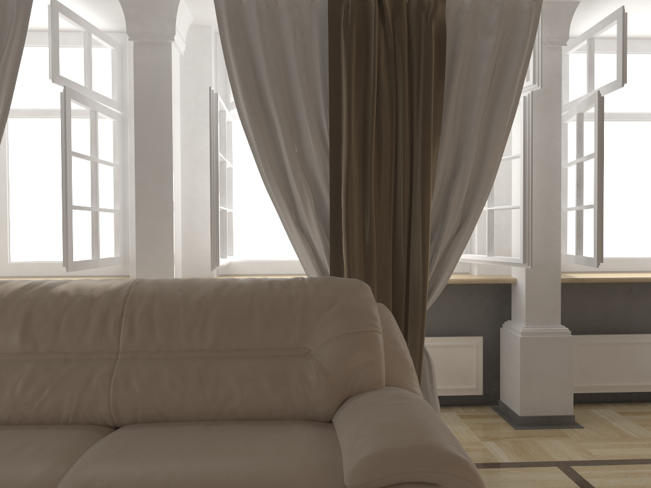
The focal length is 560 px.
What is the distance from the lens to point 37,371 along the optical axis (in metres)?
1.82

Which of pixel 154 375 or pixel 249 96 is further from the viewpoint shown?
pixel 249 96

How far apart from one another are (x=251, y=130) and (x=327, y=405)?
1387 mm

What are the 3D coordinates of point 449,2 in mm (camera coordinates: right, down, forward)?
(594, -1156, 2695)

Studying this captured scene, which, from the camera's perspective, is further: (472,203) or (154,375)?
(472,203)

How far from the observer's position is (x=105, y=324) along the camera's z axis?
191 centimetres

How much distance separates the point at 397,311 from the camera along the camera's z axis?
8.84 ft

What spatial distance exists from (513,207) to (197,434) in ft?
6.76

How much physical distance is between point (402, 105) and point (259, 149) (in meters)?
0.70

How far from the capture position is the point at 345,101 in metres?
2.57

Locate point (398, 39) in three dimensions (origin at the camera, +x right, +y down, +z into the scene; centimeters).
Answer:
(34, -96, 263)

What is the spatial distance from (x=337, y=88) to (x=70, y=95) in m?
1.34

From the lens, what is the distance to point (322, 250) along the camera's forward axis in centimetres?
267

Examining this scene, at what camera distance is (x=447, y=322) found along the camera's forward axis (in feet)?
11.4

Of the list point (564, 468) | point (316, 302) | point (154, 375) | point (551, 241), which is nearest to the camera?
point (154, 375)

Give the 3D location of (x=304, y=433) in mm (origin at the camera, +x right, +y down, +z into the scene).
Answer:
(-61, 560, 1663)

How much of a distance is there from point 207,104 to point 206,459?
2.39 m

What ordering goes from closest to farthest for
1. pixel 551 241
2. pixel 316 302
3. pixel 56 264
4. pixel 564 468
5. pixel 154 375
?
pixel 154 375 → pixel 316 302 → pixel 564 468 → pixel 551 241 → pixel 56 264

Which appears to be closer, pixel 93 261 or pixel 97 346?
pixel 97 346

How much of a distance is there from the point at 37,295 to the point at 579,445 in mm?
2556

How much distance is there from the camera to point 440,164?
270cm

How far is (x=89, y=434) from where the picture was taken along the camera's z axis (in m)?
1.71

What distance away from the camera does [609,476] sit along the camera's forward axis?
2.45m
